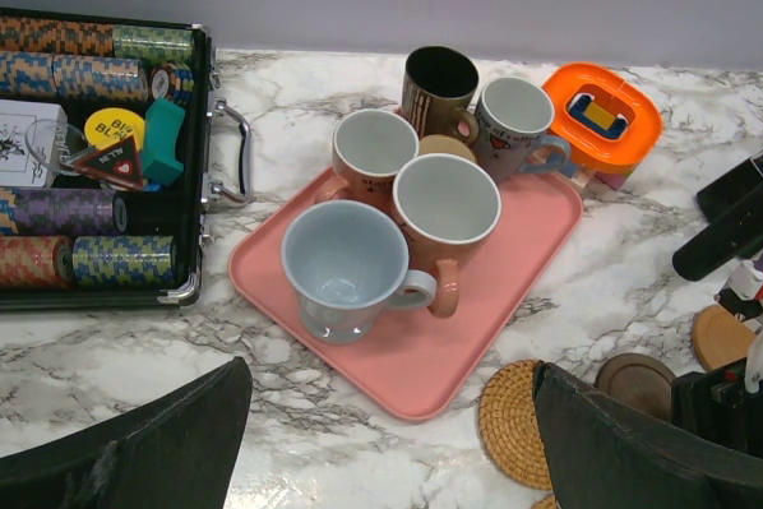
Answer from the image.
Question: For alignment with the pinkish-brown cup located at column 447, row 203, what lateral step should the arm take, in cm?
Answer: right by 3.5 cm

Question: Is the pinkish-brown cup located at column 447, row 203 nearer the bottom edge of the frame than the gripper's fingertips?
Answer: no

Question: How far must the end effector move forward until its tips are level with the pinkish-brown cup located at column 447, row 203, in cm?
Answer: around 23.9 cm

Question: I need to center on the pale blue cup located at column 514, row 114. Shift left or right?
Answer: right

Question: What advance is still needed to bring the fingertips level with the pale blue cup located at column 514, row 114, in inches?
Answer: around 14.0 in

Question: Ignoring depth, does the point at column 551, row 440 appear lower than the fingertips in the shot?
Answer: yes

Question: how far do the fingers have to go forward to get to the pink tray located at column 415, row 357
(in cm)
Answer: around 15.9 cm

